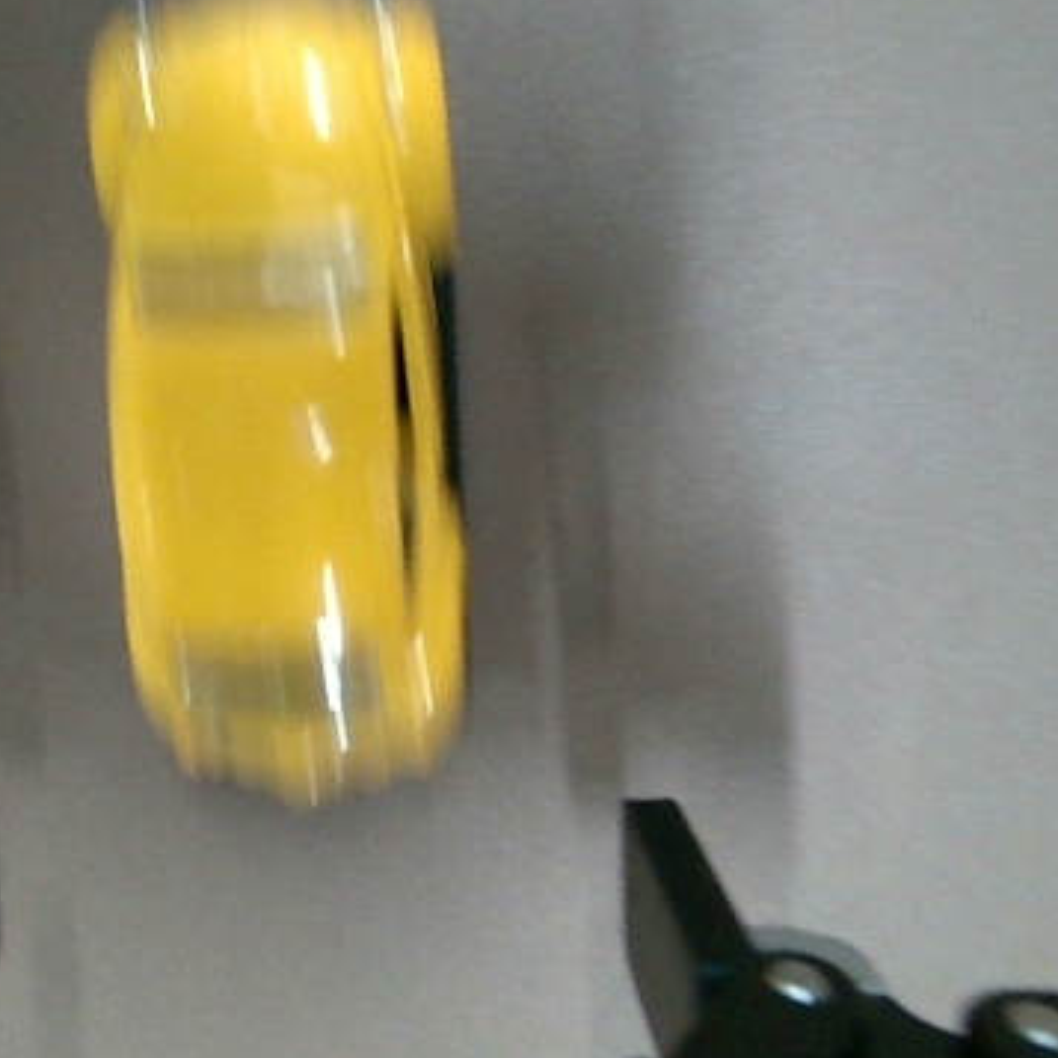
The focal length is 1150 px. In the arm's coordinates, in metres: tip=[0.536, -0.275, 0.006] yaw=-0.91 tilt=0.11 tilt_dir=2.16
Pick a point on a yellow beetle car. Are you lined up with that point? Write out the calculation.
Yellow beetle car: pixel (283, 469)
Going straight down, the gripper lands at: (317, 808)
Gap right in the image ≈ 0.003 m
Gap up in the image ≈ 0.056 m
Image right, in the arm's axes = (cos(yaw), sin(yaw)) = (cos(-0.91), sin(-0.91)) = (0.614, -0.790)
Image up, in the arm's axes = (-sin(yaw), cos(yaw)) = (0.790, 0.614)
Move = gap right × image right + gap up × image up = 0.003 × (0.614, -0.790) + 0.056 × (0.790, 0.614) = (0.046, 0.032) m
Target = tip + move = (0.536, -0.275) + (0.046, 0.032) = (0.582, -0.243) m
Distance to move = √(0.046² + 0.032²) = 0.056 m
Lined up (within 0.02 m)? 0.056 ≥ 0.02, so no
